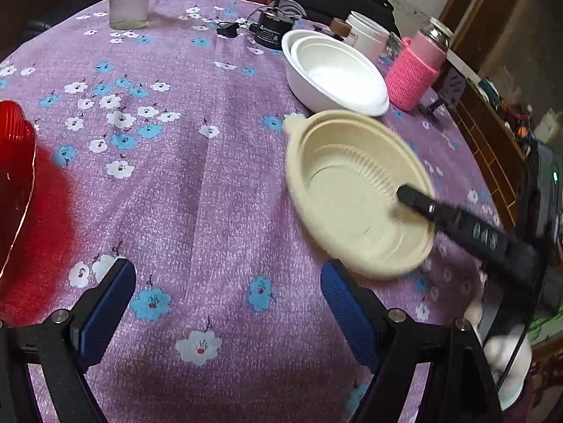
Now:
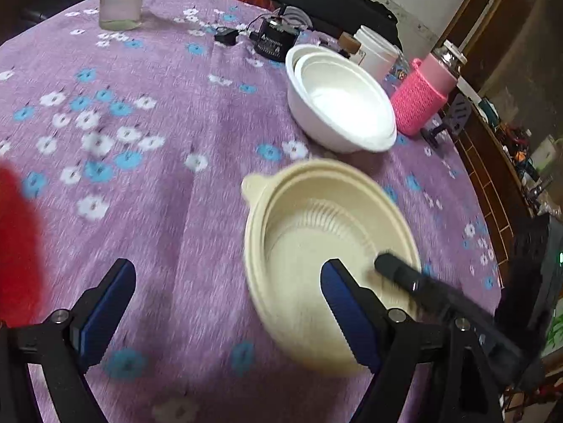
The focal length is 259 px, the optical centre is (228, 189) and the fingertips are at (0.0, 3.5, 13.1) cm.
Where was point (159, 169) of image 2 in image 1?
[177, 137]
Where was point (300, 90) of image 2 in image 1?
[297, 69]
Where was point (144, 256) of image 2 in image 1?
[168, 204]
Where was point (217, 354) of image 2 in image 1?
[236, 287]
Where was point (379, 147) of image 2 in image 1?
[375, 113]
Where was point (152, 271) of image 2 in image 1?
[175, 216]
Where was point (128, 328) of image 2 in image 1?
[153, 269]
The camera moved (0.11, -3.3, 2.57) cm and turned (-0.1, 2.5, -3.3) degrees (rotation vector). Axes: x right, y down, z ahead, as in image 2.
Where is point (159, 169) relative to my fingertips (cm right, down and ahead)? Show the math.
In image 1: (177, 137)
Lens distortion: small
Corrected for the turn = (177, 137) rotated by (0.1, -2.5, 3.3) degrees = (168, 133)
Parallax in y = 133 − 169 = -36 px
Pixels from centre = 133 − 189 = -56 px
Depth = (focal length × move down − pixels from centre × move ahead) ÷ parallax = (259 × (-3.3) − (-56) × 2.57) ÷ (-36) = (-854.7 − (-143.92)) ÷ (-36) = -710.78 ÷ (-36) = 19.7 cm
Right of the camera = (x − centre x) × depth ÷ focal length = (159 − 228) × 19.7 ÷ 259 = -5.2 cm
Down from the camera = (y − centre y) × depth ÷ focal length = (169 − 189) × 19.7 ÷ 259 = -1.5 cm
From the fingertips = (right, down, depth) − fingertips = (-5.2, -1.5, 19.7) − (0.0, 3.5, 13.1) = (-5.2, -5.0, 6.6) cm
Between the fingers? no
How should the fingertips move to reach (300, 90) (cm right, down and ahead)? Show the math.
In image 1: (297, 69)
Lens distortion: too large to triangulate
Depth by eye ≈ 21.7 cm
Right of the camera ≈ 6.5 cm
Down from the camera ≈ -9.0 cm
From the fingertips = (right, down, depth) − fingertips = (6.5, -9.0, 21.7) − (0.0, 3.5, 13.1) = (6.5, -12.5, 8.6) cm
Between the fingers? no
